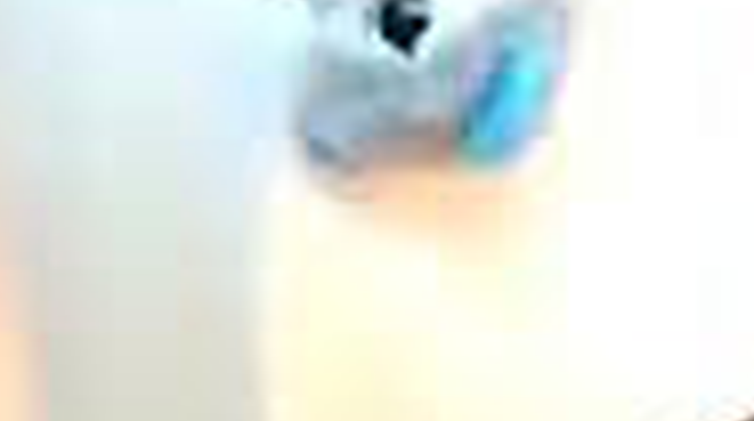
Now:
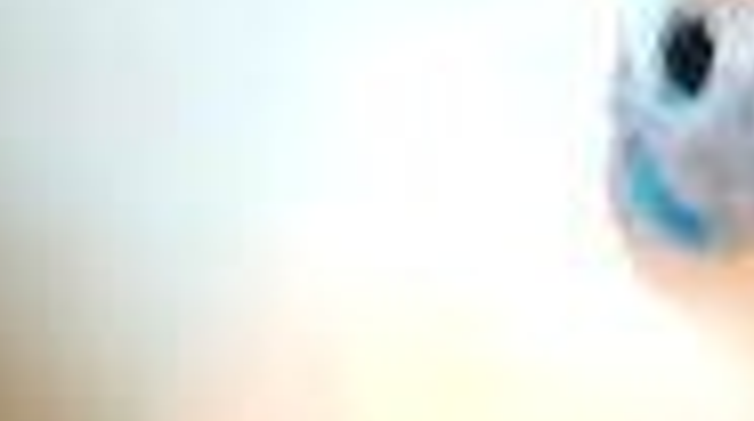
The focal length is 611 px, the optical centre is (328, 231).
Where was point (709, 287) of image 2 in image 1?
[402, 214]
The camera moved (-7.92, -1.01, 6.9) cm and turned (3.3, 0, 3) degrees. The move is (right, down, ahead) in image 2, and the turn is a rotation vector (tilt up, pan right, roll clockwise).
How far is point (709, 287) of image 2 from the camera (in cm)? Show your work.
Match in image 1: (402, 214)
Lens distortion: too large to triangulate
Depth by eye ≈ 15.3 cm
